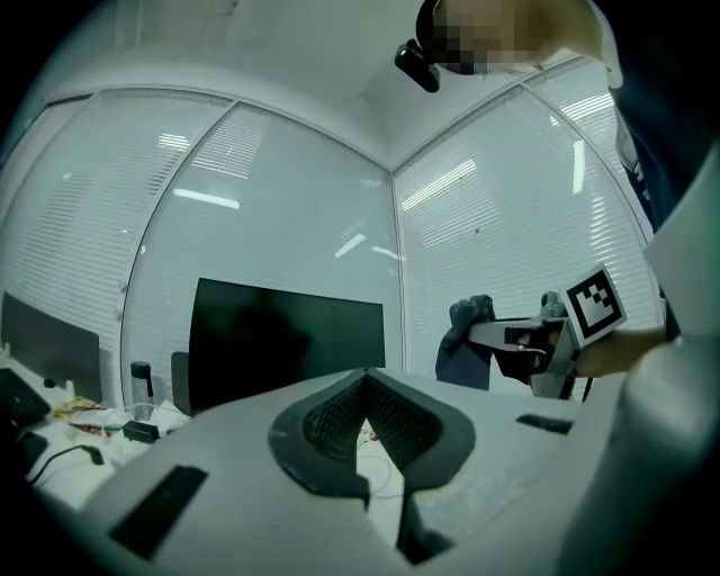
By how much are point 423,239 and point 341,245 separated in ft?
1.63

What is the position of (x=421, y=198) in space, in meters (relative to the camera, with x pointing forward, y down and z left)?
(1.027, -0.584, -0.397)

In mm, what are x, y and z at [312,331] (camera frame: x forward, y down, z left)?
(491, 137, 149)

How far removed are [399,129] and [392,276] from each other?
1500mm

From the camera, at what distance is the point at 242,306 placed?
0.39 meters

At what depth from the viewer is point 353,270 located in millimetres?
869

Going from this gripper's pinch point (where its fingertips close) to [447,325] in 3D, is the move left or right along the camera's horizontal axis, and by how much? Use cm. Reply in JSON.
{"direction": "right", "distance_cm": 41.3}

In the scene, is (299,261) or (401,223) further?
(401,223)

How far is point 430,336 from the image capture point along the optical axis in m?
0.84

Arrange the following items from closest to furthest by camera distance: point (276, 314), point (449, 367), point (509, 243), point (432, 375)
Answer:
point (449, 367), point (276, 314), point (509, 243), point (432, 375)

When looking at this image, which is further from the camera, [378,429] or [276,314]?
[276,314]

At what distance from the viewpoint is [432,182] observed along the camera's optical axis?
37.87 inches

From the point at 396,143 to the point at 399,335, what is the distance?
1674 mm

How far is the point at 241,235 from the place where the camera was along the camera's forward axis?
58.1 cm

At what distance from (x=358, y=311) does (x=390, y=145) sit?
1667 millimetres

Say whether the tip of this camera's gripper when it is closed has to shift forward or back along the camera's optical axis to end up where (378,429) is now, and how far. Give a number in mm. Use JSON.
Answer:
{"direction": "back", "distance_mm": 24}

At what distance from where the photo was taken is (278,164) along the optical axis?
0.72 meters

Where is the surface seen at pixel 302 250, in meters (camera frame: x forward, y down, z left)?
(0.726, -0.159, 0.267)

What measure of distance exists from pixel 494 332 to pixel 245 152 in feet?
3.75

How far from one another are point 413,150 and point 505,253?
108.8 centimetres

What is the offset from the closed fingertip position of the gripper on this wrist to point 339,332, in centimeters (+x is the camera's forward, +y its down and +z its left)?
(43.3, 10.0, 8.2)

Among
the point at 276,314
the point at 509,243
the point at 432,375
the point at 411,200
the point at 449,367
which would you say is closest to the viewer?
the point at 449,367

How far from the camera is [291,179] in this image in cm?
75.9

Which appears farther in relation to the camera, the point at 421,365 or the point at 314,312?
the point at 421,365

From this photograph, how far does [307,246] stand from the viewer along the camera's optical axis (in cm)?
74.7

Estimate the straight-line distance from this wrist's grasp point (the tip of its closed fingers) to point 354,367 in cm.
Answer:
49.0

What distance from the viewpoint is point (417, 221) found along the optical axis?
1029 millimetres
